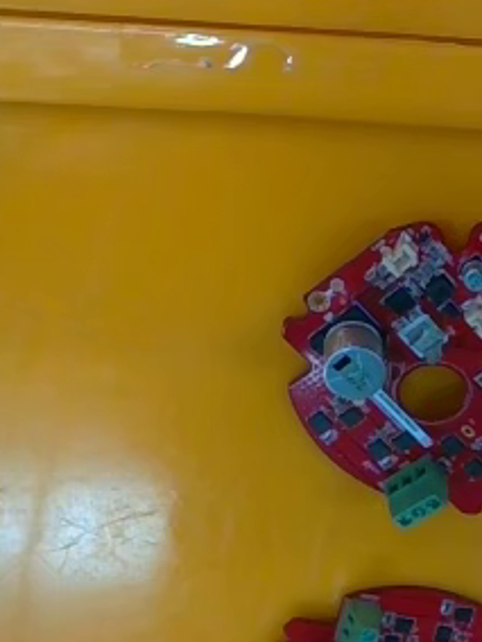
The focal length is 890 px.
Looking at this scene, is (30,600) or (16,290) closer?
(16,290)

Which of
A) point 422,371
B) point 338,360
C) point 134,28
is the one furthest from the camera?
point 422,371

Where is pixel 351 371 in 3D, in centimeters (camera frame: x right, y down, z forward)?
(2.8, 1.3, 22.8)

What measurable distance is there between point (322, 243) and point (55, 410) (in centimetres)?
9.1

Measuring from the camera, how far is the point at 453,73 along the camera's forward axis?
0.156m

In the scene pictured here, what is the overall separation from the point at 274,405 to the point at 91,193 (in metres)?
0.080

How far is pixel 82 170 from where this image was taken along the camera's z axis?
228mm

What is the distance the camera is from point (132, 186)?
9.05 inches

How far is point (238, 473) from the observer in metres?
0.269

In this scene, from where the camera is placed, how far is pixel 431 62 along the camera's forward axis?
0.510 feet

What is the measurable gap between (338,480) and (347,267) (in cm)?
7.2

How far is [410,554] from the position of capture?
28.2cm

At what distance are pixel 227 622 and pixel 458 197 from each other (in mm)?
156

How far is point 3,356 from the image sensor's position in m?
0.252

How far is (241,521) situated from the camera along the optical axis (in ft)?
0.906

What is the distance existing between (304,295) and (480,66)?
0.098 m

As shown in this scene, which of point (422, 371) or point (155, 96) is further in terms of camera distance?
point (422, 371)

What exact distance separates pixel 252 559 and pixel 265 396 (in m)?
0.058

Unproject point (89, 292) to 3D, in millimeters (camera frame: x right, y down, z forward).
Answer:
(-41, -8, 243)

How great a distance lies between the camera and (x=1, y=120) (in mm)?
222

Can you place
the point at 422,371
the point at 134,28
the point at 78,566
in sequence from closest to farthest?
the point at 134,28, the point at 422,371, the point at 78,566

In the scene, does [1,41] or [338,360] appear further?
[338,360]

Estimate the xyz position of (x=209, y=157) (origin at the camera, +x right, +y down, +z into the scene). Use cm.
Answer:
(-0.8, -4.2, 22.6)
